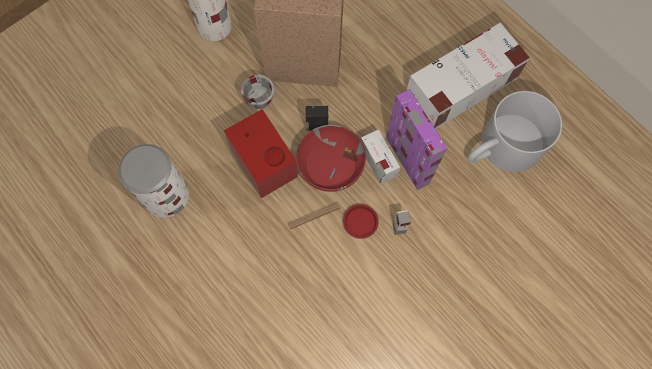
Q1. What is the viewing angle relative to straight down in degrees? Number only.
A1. 18

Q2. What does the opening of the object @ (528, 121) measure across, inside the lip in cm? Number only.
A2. 8.8

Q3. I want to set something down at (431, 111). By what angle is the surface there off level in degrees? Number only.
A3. 90

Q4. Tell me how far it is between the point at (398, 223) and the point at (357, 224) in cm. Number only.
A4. 7.5

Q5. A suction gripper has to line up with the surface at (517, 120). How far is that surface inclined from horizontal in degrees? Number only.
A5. 1

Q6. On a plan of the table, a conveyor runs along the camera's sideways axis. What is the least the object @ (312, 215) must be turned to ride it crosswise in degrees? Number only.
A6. 65

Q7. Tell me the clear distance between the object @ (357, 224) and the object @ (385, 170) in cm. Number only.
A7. 3.9

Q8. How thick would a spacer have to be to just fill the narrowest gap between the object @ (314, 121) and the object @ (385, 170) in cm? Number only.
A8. 5.3

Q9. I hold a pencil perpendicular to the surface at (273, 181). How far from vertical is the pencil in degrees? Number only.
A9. 90

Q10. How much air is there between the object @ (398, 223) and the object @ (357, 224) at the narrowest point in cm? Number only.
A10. 2.0

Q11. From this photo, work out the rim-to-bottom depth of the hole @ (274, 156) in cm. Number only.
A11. 1.1

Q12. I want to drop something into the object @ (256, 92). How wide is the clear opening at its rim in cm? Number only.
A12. 4.2

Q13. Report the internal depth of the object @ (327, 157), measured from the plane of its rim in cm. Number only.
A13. 2.9

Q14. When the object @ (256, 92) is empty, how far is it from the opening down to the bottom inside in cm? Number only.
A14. 2.8

